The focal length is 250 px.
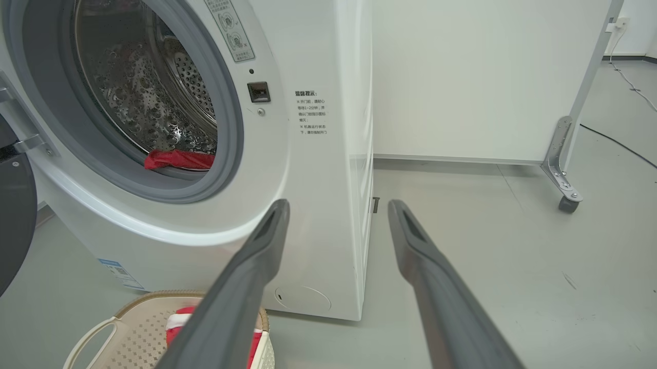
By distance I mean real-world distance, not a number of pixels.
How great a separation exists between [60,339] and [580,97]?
1.396 meters

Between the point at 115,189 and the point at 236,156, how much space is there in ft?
0.832

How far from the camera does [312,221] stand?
332 millimetres

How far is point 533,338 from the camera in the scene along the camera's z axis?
442 millimetres

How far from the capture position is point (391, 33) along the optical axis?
66.0cm

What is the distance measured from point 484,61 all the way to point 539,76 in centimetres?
15.0

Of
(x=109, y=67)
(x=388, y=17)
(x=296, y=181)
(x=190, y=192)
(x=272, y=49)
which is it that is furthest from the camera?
(x=388, y=17)

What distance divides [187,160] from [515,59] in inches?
31.49

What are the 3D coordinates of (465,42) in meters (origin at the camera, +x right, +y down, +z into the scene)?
(0.353, -0.358, 0.637)

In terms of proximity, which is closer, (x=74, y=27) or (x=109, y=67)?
(x=74, y=27)

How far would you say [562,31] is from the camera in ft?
1.888

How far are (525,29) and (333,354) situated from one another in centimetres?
83.8

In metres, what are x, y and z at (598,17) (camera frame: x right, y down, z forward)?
(0.627, -0.382, 0.541)

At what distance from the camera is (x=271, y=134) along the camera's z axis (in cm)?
28.6

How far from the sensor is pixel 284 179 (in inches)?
11.87

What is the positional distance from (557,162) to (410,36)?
0.597m

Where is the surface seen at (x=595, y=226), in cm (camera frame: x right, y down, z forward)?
(70.7, 11.8, 63.7)

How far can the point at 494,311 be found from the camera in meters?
0.489

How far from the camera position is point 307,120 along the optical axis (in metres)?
0.250

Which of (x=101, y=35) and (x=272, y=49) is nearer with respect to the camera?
(x=272, y=49)

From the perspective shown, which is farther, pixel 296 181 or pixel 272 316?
pixel 272 316

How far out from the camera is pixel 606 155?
880 millimetres

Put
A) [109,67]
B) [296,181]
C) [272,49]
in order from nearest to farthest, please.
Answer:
[272,49], [296,181], [109,67]
